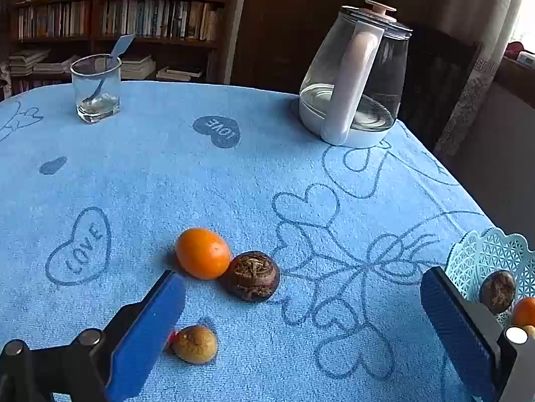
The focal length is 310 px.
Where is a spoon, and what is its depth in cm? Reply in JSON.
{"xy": [122, 44], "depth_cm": 28.5}
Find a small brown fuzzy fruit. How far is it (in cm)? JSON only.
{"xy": [195, 344], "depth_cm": 16.0}
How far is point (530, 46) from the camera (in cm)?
84.6
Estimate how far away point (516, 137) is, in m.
0.820
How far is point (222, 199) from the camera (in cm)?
28.8
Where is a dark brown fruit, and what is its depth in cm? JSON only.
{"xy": [251, 276], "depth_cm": 21.0}
